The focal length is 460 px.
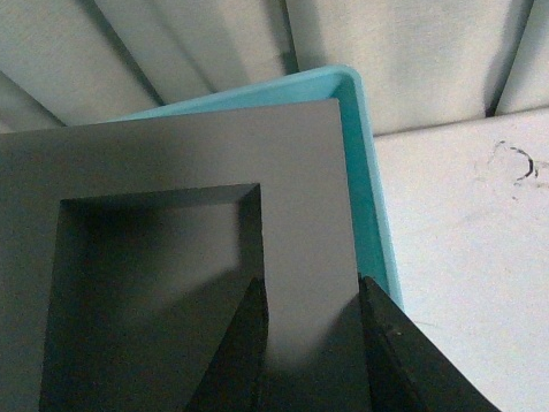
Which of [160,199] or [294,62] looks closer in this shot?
[160,199]

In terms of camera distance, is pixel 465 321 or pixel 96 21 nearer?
pixel 96 21

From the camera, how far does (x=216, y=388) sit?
69 mm

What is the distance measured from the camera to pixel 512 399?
22.9 cm

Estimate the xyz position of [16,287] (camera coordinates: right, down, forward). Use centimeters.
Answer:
(-5.8, 1.8, 10.0)

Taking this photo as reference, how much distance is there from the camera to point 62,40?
0.730 ft

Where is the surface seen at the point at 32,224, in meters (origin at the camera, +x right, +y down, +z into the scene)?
(-0.056, 0.004, 0.103)

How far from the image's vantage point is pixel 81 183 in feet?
0.343

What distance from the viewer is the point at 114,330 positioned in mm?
108

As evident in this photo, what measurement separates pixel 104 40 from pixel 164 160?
0.164 metres

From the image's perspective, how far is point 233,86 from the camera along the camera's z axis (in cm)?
25.0

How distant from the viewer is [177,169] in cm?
10.3

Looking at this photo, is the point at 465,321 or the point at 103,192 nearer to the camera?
the point at 103,192

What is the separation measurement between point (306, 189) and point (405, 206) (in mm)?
205

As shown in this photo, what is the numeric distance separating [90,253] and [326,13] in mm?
152

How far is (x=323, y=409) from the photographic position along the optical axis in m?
0.087

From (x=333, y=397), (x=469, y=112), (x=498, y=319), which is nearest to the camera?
(x=333, y=397)

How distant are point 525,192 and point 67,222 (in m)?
0.259

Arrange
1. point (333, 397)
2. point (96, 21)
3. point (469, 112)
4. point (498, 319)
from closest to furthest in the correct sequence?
point (333, 397), point (96, 21), point (498, 319), point (469, 112)

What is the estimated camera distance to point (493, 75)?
274mm

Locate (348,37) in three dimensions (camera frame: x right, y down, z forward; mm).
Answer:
(36, -83, 223)

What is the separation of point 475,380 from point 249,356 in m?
0.202
